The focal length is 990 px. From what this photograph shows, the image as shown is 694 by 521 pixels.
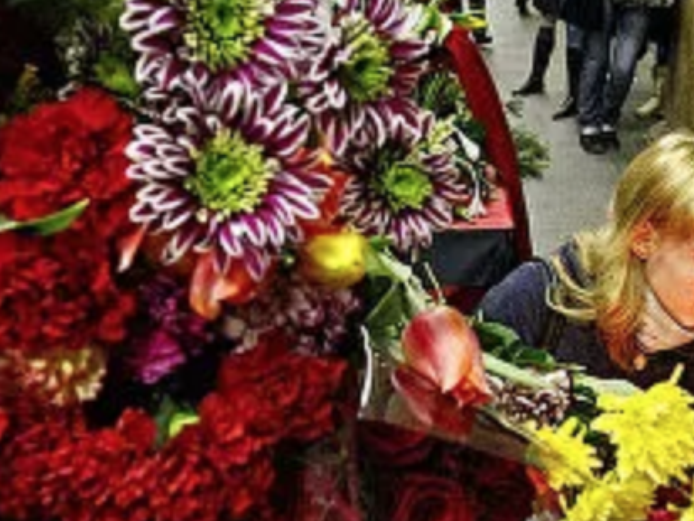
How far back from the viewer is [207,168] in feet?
2.12

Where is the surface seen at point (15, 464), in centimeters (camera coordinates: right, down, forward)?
(-22, 14, 67)

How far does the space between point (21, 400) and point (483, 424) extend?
326 mm

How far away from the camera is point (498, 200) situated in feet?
9.44

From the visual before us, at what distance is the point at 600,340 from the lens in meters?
1.93

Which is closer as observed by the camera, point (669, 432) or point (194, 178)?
point (194, 178)

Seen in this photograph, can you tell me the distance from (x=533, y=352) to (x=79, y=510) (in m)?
0.41

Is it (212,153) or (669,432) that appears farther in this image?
(669,432)

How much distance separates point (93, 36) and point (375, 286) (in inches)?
10.6

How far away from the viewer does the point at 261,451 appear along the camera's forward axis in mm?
676

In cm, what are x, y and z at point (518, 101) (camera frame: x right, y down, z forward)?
(136, -124, 778)

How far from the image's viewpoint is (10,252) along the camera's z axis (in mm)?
627

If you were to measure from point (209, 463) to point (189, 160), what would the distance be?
201 millimetres

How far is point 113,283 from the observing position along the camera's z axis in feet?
2.16

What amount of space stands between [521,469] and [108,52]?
1.40 ft

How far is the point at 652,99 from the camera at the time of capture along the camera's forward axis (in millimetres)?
7499

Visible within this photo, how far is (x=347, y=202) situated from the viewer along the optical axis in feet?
2.43

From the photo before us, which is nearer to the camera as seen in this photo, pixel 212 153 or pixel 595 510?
pixel 212 153

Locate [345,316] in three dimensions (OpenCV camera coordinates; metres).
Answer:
(0.00, 0.04, 0.72)

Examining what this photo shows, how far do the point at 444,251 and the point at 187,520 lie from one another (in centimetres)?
206

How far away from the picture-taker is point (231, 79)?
65 centimetres
